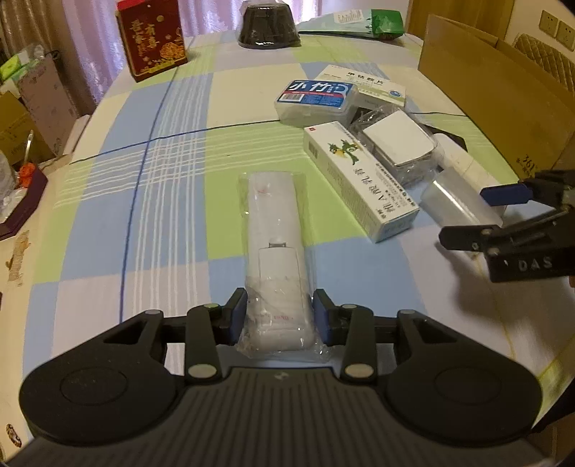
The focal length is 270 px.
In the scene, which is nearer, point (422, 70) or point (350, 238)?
point (350, 238)

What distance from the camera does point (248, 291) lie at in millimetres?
151

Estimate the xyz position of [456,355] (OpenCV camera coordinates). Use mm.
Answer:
(50, 36, 58)

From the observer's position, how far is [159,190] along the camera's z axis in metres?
0.232

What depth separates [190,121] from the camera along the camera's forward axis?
294mm

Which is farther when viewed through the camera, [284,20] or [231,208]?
[284,20]

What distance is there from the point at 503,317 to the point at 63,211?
0.435m

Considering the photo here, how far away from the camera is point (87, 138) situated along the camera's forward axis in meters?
0.292

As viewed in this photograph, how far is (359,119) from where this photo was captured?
9.73 inches

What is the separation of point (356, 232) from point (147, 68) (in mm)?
442

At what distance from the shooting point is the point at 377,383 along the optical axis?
57 mm

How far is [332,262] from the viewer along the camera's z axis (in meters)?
0.189

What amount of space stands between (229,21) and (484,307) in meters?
1.565

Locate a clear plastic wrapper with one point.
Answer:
(275, 251)

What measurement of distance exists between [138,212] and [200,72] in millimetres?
297

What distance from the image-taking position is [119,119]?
311 mm

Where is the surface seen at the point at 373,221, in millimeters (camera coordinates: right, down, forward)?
(66, -6, 185)

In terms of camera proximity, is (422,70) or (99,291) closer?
(99,291)
